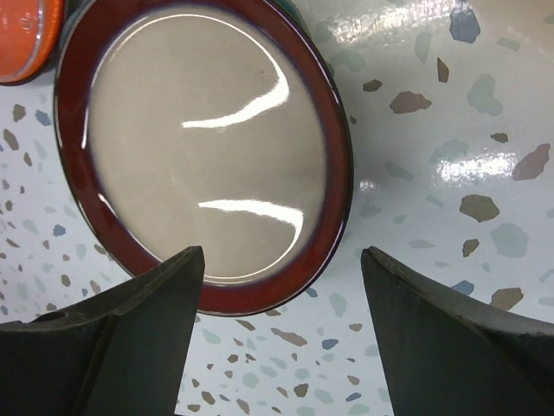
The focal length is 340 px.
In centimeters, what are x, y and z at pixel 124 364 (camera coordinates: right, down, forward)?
(-3.7, 3.5, 7.8)

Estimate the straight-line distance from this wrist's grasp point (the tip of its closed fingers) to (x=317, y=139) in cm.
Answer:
7.3

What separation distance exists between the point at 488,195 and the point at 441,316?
0.148 meters

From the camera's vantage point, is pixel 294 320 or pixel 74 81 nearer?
pixel 74 81

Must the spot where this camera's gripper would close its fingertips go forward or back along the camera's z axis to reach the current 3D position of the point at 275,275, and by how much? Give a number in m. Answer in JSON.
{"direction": "forward", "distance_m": 0.068}

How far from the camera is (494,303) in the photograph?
8.53 inches

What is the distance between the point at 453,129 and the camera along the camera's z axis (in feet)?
0.607

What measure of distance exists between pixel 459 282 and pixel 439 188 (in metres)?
0.066

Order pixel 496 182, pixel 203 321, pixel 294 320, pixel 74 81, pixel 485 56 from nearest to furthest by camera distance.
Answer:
pixel 485 56 → pixel 496 182 → pixel 74 81 → pixel 294 320 → pixel 203 321

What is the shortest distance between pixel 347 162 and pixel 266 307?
0.324ft

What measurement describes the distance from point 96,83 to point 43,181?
139mm

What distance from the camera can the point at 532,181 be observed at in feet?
0.600

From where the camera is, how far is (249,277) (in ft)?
0.747

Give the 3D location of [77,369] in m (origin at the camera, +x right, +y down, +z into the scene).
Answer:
(-0.037, 0.028, 0.061)

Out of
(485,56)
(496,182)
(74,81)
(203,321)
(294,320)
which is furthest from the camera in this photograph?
(203,321)

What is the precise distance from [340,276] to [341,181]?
88mm

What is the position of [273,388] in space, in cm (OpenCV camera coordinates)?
(-0.9, 16.2, 31.4)

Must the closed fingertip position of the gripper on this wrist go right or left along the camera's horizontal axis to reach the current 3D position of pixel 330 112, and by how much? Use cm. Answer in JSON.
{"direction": "right", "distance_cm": 2.5}

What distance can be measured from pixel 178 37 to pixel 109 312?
165 mm

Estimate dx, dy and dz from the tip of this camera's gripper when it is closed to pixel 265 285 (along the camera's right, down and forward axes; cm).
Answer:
(-1.0, 2.8, 6.8)

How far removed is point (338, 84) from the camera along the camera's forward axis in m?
0.195

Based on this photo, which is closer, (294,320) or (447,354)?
(447,354)

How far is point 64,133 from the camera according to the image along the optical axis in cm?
23.0

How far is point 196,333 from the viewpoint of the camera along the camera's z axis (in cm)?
31.7

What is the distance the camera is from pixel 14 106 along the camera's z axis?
27.8 cm

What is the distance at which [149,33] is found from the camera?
192 millimetres

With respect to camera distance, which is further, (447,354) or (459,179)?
(459,179)
